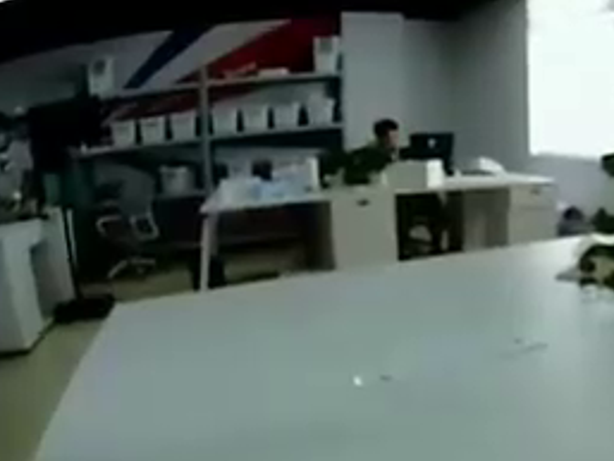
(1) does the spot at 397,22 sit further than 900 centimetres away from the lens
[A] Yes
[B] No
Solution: B
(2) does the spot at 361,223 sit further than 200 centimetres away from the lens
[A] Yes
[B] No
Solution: A
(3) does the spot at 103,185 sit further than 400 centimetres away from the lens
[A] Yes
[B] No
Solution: A
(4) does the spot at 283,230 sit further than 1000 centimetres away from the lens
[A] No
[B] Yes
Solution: A
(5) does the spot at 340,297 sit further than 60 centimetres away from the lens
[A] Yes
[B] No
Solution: A
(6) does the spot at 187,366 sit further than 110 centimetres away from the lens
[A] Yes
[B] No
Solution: B
